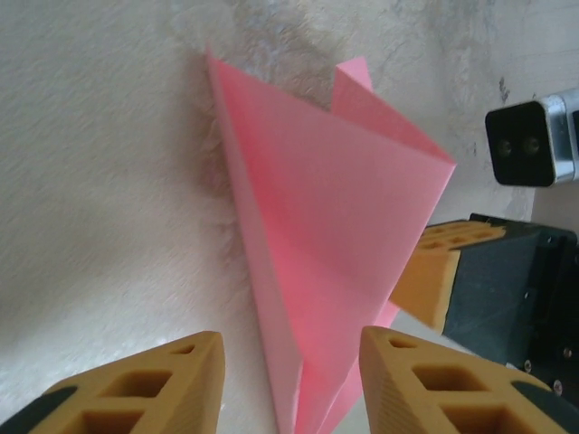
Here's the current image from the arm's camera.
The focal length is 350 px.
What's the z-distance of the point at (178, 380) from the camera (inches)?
The camera is 2.6 inches from the point at (178, 380).
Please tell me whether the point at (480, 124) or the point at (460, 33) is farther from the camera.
the point at (480, 124)
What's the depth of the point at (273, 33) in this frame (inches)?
5.3 inches.
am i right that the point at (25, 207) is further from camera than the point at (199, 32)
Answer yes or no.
no
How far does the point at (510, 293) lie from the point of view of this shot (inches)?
Roughly 5.8 inches from the viewpoint.
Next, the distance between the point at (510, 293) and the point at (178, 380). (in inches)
Looks like 5.5 inches.
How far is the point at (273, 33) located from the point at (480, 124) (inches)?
My estimate is 9.1 inches.
